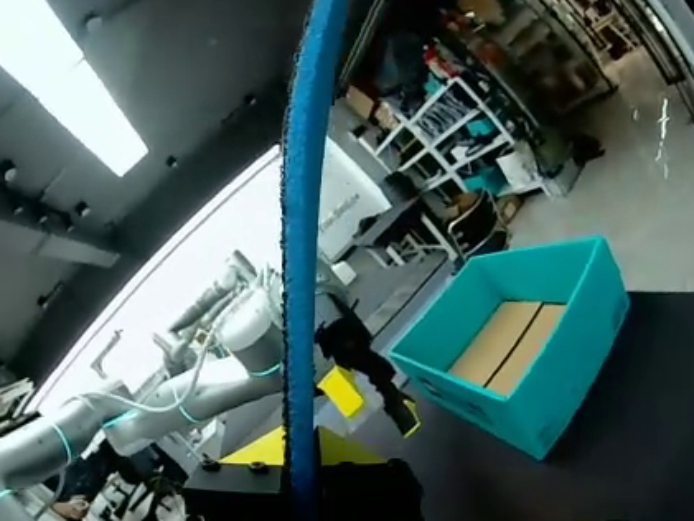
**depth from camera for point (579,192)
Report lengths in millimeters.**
2499 millimeters.

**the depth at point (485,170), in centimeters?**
368.0 centimeters.

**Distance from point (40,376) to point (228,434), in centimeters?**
483.1 centimeters.

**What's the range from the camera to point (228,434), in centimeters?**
149.0 centimeters.

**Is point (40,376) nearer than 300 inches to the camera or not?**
Yep.

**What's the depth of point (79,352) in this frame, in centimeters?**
382.5 centimeters.

